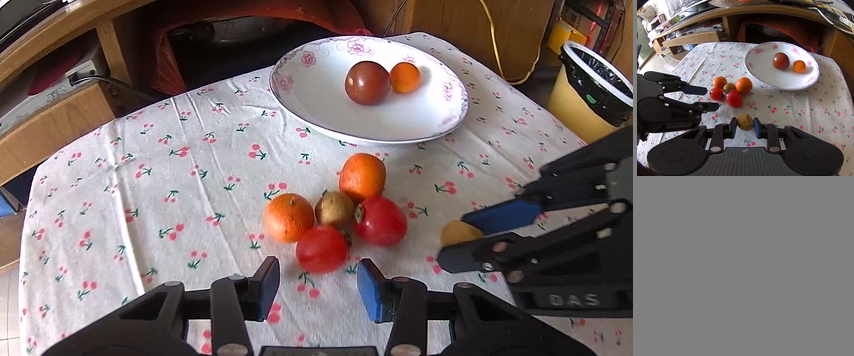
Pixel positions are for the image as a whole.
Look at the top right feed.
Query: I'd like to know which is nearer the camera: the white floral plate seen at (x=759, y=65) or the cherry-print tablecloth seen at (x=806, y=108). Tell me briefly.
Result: the cherry-print tablecloth
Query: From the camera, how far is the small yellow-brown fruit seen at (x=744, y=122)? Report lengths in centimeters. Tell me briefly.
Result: Around 13.5 centimeters.
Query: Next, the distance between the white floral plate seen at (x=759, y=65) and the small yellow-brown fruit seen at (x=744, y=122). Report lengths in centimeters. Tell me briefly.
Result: Close to 16.1 centimeters.
